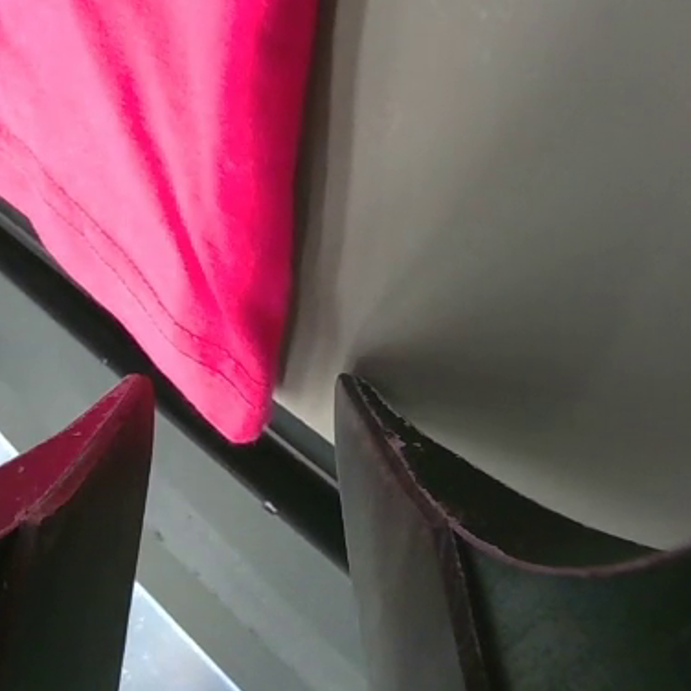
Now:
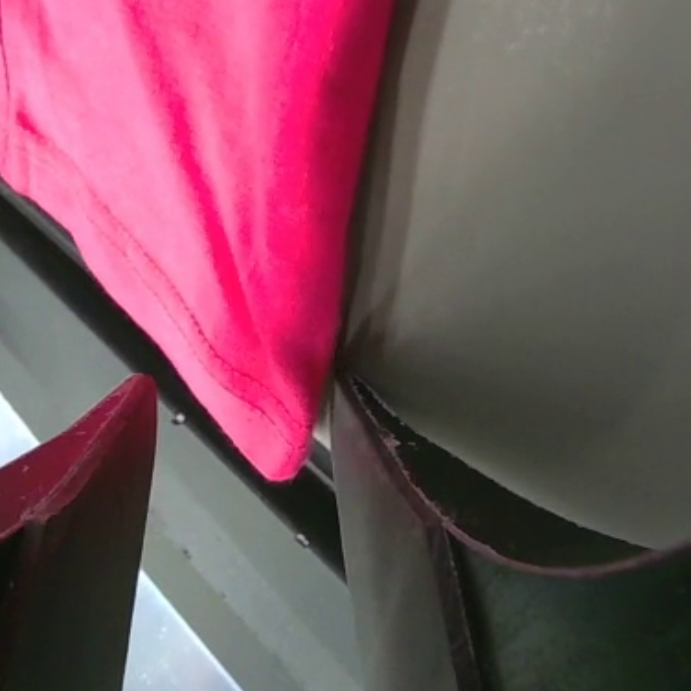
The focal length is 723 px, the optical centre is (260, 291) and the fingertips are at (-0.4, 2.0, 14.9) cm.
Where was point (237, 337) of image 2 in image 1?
[195, 302]
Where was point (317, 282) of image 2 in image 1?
[267, 236]
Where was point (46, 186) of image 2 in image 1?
[2, 173]
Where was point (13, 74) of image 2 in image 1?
out of view
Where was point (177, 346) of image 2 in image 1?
[137, 319]
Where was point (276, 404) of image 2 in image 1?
[235, 365]
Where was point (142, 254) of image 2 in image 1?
[99, 232]
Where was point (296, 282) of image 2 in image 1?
[247, 238]
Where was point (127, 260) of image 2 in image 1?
[85, 239]
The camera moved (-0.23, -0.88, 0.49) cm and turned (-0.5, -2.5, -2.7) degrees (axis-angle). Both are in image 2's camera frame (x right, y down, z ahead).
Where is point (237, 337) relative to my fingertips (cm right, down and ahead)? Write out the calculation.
Match in image 1: (195, 302)
Lens distortion: small
Without the rotation = (195, 302) rotated by (0.5, 2.5, 2.7) degrees = (226, 293)
Shift in y = 293 − 337 = -44 px
Pixels from centre = 293 − 291 = 2 px
Depth = (focal length × move down − pixels from centre × move ahead) / shift = (723 × (-0.88) − 2 × 0.49) / (-44) = (-636.24 − 0.98) / (-44) = -637.22 / (-44) = 14.5 cm
Right of the camera = (x − centre x) × depth / focal length = (237 − 260) × 14.5 / 723 = -0.5 cm
Down from the camera = (y − centre y) × depth / focal length = (337 − 291) × 14.5 / 723 = 0.9 cm
From the fingertips = (right, down, depth) − fingertips = (-0.5, 0.9, 14.5) − (-0.4, 2.0, 14.9) = (-0.1, -1.1, -0.4) cm
Would closing now pinch that exact spot? maybe
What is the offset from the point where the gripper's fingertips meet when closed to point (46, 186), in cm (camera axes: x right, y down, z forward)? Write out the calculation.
Match in image 1: (2, 173)
Lens distortion: small
Without the rotation = (2, 173) rotated by (0.5, 2.5, 2.7) degrees = (43, 157)
Shift in y = 157 − 186 = -29 px
Pixels from centre = 157 − 291 = -134 px
Depth = (focal length × move down − pixels from centre × move ahead) / shift = (723 × (-0.88) − (-134) × 0.49) / (-29) = (-636.24 − (-65.66)) / (-29) = -570.58 / (-29) = 19.7 cm
Right of the camera = (x − centre x) × depth / focal length = (46 − 260) × 19.7 / 723 = -5.8 cm
Down from the camera = (y − centre y) × depth / focal length = (186 − 291) × 19.7 / 723 = -2.9 cm
From the fingertips = (right, down, depth) − fingertips = (-5.8, -2.9, 19.7) − (-0.4, 2.0, 14.9) = (-5.4, -4.9, 4.8) cm
Would closing now pinch that exact spot? no
